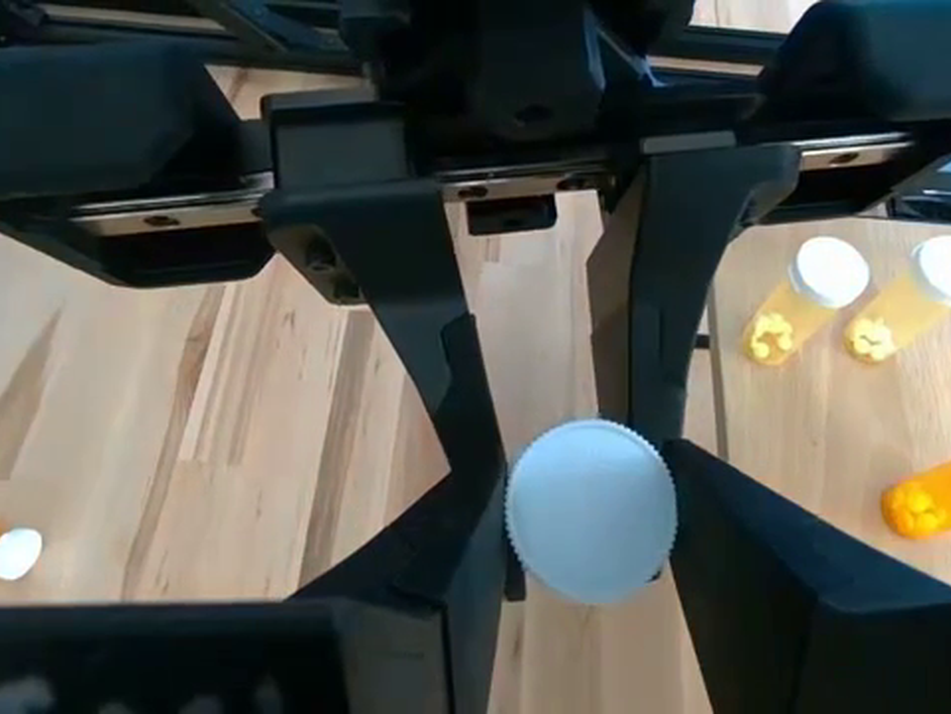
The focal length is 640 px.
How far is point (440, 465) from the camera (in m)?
0.404
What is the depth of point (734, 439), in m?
0.266
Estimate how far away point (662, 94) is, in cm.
12.7
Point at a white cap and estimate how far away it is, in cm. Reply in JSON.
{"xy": [589, 504], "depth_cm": 9.8}
